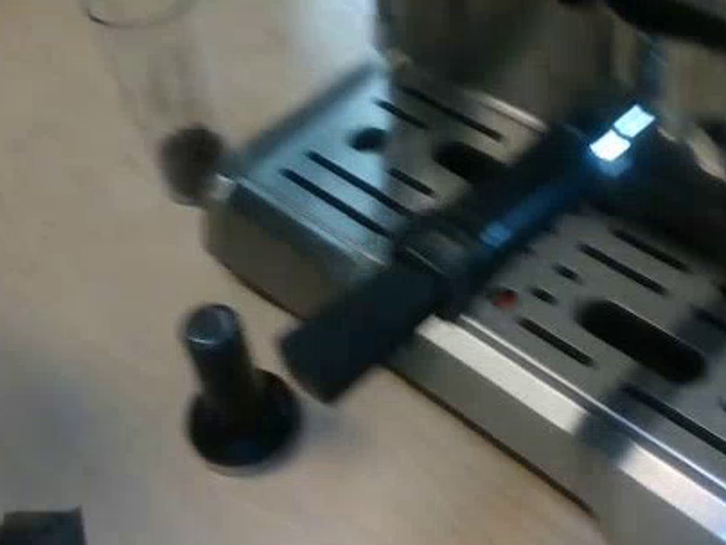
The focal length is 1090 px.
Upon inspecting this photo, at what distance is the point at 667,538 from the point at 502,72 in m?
0.231

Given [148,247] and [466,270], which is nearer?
[466,270]

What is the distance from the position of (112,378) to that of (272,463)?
94 mm

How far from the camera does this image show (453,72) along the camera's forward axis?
534mm

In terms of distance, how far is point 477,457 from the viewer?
455 mm

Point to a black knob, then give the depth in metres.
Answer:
(234, 393), 0.444 metres

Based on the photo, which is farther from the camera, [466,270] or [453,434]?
[453,434]

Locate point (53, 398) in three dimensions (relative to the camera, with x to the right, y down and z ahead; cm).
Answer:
(-14.1, 5.7, 50.3)

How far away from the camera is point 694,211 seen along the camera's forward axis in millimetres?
460

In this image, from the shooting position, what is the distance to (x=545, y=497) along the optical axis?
1.437ft

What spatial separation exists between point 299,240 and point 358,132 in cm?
7.1

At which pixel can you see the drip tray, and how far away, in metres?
(647, 410), 0.394 metres

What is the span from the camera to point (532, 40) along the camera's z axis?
482 millimetres

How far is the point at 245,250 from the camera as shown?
514 millimetres

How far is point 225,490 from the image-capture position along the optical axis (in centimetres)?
45.8

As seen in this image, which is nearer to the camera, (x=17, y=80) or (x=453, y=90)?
(x=453, y=90)

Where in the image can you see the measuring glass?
(162, 69)

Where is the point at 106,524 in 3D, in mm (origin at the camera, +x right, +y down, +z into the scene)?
(-106, 104, 454)

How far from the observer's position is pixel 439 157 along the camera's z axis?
0.503m

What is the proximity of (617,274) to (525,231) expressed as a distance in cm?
12.8
